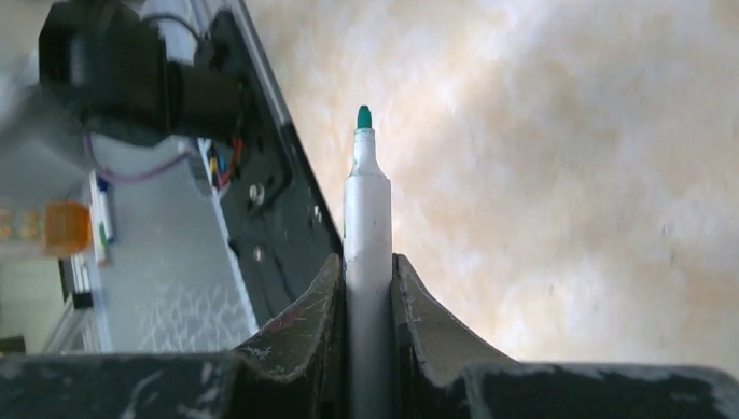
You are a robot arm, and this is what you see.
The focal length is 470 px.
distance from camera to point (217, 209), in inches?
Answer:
18 in
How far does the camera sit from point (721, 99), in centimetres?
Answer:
18 cm
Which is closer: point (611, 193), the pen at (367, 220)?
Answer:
the pen at (367, 220)
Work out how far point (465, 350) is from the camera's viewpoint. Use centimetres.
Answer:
8 cm
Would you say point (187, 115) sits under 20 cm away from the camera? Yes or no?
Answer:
no
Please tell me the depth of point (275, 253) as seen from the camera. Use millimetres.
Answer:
376 mm
